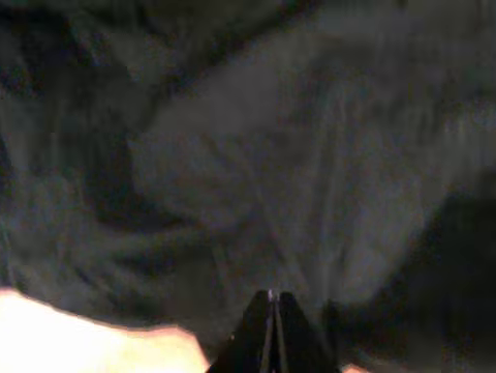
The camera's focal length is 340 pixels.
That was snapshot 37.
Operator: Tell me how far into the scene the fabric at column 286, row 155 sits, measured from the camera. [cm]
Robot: 19.0
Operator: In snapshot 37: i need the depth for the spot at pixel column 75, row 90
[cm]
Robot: 22.0
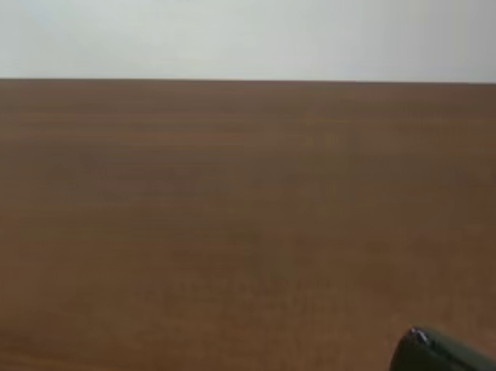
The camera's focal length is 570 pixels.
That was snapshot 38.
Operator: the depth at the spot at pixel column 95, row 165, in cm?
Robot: 46.4
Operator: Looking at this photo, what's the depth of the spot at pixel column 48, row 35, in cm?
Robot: 59.6
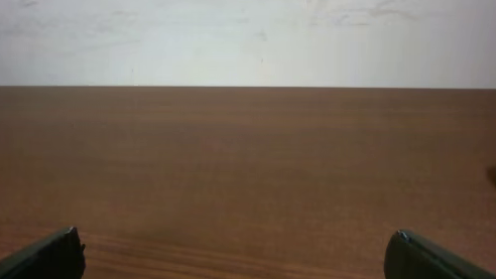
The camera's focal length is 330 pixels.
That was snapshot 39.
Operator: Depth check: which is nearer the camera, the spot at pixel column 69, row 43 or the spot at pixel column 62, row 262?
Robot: spot at pixel column 62, row 262
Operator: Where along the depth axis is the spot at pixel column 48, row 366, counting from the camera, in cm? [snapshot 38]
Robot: 29.4
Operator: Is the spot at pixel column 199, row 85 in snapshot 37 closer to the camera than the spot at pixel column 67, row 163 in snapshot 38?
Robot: Yep
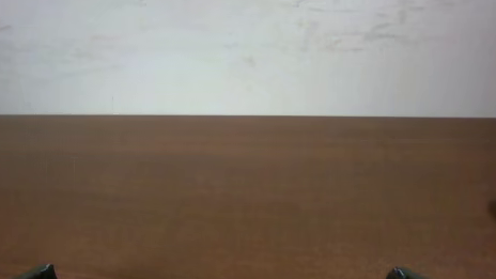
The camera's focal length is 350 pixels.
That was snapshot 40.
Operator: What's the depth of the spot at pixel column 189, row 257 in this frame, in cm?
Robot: 32.8
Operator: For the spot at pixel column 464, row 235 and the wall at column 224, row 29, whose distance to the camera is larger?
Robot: wall at column 224, row 29
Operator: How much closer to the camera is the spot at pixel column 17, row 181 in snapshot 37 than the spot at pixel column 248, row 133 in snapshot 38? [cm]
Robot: 26.1
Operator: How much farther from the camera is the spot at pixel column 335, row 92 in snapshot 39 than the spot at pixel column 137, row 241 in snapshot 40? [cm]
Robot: 24.3
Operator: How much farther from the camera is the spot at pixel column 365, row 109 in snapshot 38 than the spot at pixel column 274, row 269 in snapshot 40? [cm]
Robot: 25.7
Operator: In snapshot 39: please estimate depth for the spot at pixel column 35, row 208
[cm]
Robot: 36.5
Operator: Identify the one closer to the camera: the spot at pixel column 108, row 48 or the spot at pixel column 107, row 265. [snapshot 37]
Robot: spot at pixel column 108, row 48
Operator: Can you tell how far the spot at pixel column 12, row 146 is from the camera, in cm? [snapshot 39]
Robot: 48.4
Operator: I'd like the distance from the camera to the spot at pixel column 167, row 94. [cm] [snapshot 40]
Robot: 64.0
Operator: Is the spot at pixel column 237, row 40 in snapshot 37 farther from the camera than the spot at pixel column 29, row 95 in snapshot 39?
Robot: Nope
